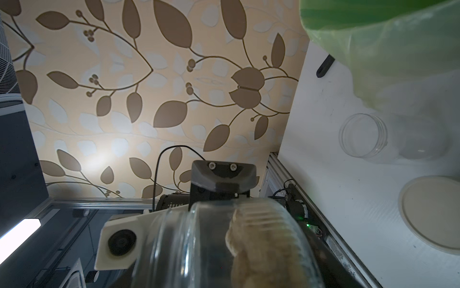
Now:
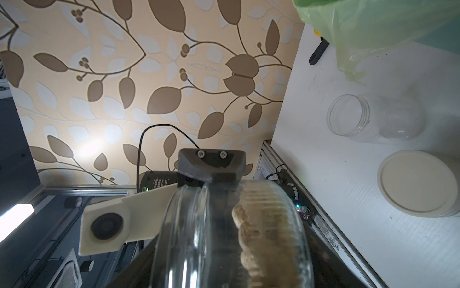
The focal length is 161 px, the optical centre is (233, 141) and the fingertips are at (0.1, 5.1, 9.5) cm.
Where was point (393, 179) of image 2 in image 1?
[416, 208]
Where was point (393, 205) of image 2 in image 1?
[416, 235]
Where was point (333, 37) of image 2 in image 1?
[349, 62]
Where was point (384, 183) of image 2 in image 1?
[406, 210]
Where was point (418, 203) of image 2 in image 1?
[446, 238]
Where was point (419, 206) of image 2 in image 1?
[447, 241]
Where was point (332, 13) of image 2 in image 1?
[348, 39]
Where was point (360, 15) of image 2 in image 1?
[381, 43]
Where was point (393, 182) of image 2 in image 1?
[416, 211]
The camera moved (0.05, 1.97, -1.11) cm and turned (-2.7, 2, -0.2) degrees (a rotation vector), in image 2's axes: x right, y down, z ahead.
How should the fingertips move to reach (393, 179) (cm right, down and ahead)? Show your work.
Match in image 1: (416, 208)
Lens distortion: small, but non-square pixels can throw off triangulation
Depth ~ 23.0 cm
Right of the camera ~ 22.8 cm
Down from the camera ~ 5.1 cm
Offset = (right, down, depth) - fingertips = (22.8, 5.1, 23.0) - (0.1, 5.1, 9.5) = (22.7, 0.0, 13.5) cm
If I closed now, would that point be between the fingertips? no
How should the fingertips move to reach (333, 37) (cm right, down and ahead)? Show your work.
Match in image 1: (349, 62)
Lens distortion: small
With the camera's turn undone = (349, 62) rotated by (2.7, -2, 0.2) degrees = (344, 55)
Disparity in y = 55 - 37 = 18 px
Pixels from centre = 55 - 141 = -86 px
Depth = (focal length * move down - pixels from centre * move ahead) / disparity = (161 * 1.97 - (-86) * (-1.11)) / 18 = (317.17 - 95.46) / 18 = 221.71 / 18 = 12.3 cm
Right of the camera ~ 7.6 cm
Down from the camera ~ -7.4 cm
Offset = (right, down, depth) - fingertips = (7.6, -7.4, 12.3) - (0.1, 5.1, 9.5) = (7.5, -12.5, 2.8) cm
If I closed now, would that point be between the fingertips? no
